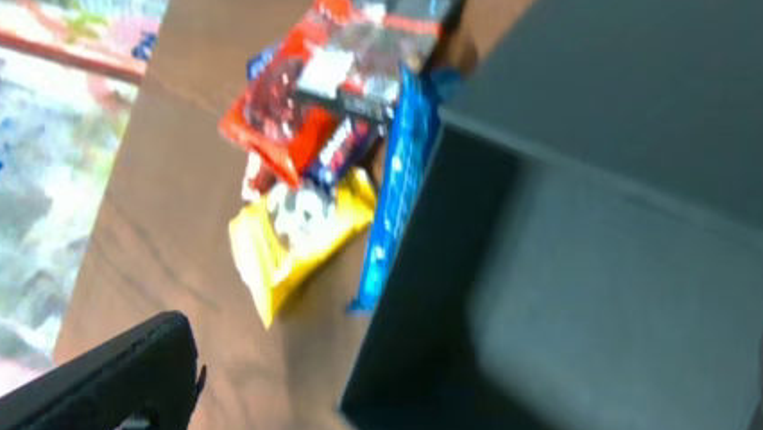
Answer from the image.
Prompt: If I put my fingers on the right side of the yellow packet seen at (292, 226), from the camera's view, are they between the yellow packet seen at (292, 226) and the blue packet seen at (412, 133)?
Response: Yes.

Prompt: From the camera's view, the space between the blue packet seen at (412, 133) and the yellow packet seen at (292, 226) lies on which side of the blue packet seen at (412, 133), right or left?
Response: Left.

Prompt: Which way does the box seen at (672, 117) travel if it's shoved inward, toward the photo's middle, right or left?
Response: Left.

